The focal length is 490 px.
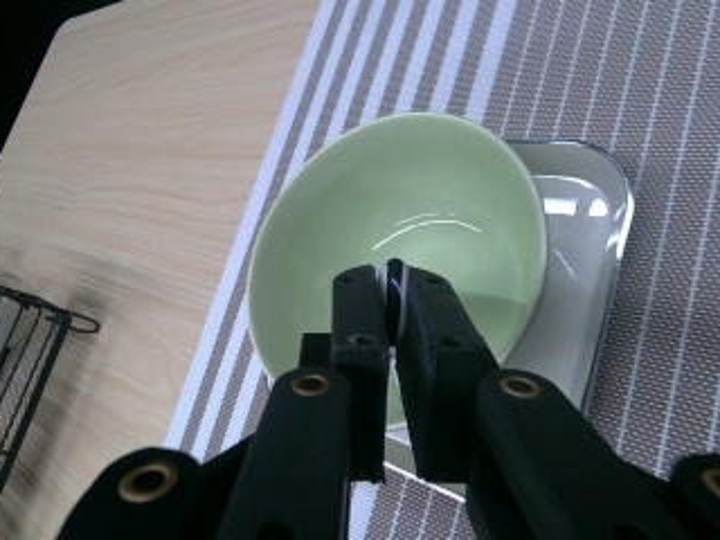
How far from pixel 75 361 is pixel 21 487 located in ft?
0.339

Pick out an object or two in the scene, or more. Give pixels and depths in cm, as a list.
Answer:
- small white square plate (595, 212): 20.5 cm
- pale green bowl (401, 203): 22.4 cm

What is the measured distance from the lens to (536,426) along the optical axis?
6.3cm

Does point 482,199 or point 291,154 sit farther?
point 291,154

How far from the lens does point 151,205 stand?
39.2 cm

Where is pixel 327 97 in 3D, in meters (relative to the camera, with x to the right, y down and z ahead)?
(-0.022, -0.114, 0.322)

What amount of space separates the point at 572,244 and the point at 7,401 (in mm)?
463

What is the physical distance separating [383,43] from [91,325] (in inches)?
12.13

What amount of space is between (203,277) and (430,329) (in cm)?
27.4

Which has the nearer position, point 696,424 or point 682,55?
point 696,424

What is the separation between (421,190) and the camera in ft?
0.714

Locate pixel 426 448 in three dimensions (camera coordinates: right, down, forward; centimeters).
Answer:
(1.1, 2.9, 7.9)

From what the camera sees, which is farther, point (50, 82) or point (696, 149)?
point (50, 82)

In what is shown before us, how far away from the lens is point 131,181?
1.379 ft

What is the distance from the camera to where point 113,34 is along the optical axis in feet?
1.784

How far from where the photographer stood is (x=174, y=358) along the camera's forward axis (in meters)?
0.320

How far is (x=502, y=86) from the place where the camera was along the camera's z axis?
25.6 centimetres

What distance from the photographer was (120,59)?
512 mm
